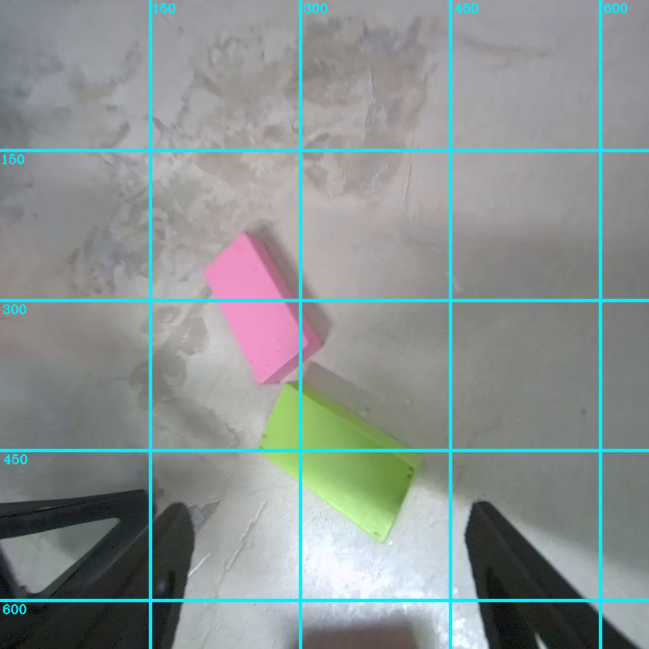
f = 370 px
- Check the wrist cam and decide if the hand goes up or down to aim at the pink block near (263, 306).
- up
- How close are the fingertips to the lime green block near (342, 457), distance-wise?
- ~0.044 m
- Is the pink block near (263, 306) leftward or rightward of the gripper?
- left
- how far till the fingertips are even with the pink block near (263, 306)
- ~0.083 m
